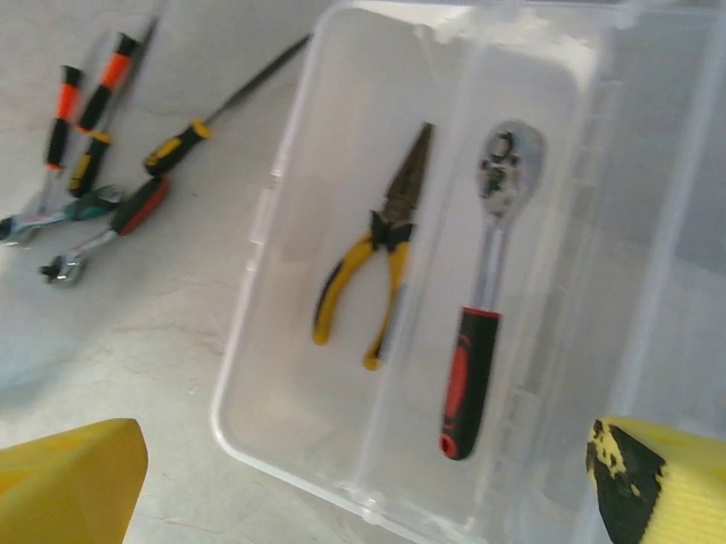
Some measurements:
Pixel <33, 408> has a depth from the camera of 0.395 m.
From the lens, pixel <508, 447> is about 0.266 m away.
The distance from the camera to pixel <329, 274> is 0.313 m.
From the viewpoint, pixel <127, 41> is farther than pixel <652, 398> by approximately 0.140 m.
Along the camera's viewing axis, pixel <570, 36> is 0.213 m out.
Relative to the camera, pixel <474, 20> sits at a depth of 0.229 m.
